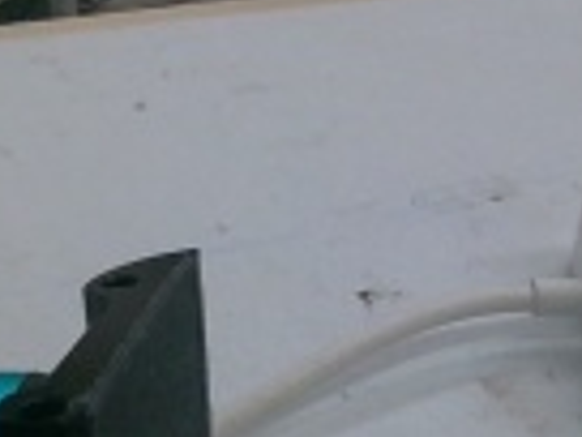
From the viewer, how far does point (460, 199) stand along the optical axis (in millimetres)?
319

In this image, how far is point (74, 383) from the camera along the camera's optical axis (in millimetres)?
81

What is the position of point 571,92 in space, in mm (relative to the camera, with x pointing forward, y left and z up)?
(401, -122, 55)

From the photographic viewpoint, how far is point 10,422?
0.075 metres

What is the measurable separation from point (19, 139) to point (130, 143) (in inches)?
1.63

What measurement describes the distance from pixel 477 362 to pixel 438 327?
0.014 meters

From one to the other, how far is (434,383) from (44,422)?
0.173m

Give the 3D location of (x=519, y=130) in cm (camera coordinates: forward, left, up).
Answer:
(36.7, -9.1, 3.5)

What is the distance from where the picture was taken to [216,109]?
0.384m

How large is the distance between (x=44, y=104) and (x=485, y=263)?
0.196 metres

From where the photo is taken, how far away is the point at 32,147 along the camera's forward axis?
0.354 metres

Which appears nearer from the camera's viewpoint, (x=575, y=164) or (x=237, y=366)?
(x=237, y=366)

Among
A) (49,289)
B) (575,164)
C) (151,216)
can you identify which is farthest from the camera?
(575,164)

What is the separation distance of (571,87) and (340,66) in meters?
0.103

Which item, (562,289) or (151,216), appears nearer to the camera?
(562,289)

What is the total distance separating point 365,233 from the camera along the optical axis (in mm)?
300

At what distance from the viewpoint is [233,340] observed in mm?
254

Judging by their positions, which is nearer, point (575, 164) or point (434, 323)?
point (434, 323)

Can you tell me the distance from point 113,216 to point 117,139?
0.183 ft

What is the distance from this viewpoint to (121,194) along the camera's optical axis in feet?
1.058

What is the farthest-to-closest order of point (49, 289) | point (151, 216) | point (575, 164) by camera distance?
point (575, 164) > point (151, 216) > point (49, 289)

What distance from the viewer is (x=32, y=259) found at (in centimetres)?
29.0

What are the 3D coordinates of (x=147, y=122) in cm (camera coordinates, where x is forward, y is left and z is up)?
(37.4, 5.4, 3.6)
